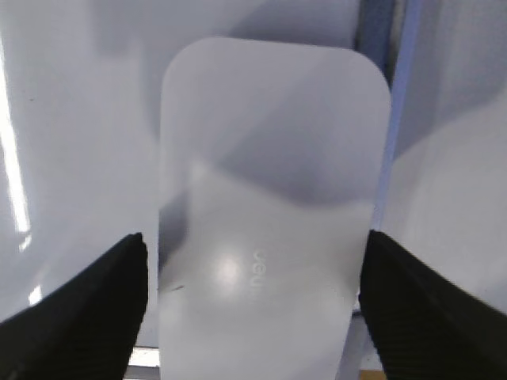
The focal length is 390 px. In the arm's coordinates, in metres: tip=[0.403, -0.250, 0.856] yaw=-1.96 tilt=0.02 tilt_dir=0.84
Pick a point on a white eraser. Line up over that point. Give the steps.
White eraser: at (269, 198)
Going straight down, the gripper lands at: (251, 256)
Gap right in the image ≈ 0.006 m
Gap up in the image ≈ 0.021 m
Image right, in the arm's axes = (cos(yaw), sin(yaw)) = (cos(-1.96), sin(-1.96)) = (-0.379, -0.925)
Image up, in the arm's axes = (-sin(yaw), cos(yaw)) = (0.925, -0.379)
Move = gap right × image right + gap up × image up = 0.006 × (-0.379, -0.925) + 0.021 × (0.925, -0.379) = (0.017, -0.014) m
Target = tip + move = (0.403, -0.250) + (0.017, -0.014) = (0.420, -0.264) m
Distance to move = √(0.017² + (-0.014)²) = 0.022 m
Already lined up (within 0.02 m)? 0.022 ≥ 0.02, so no
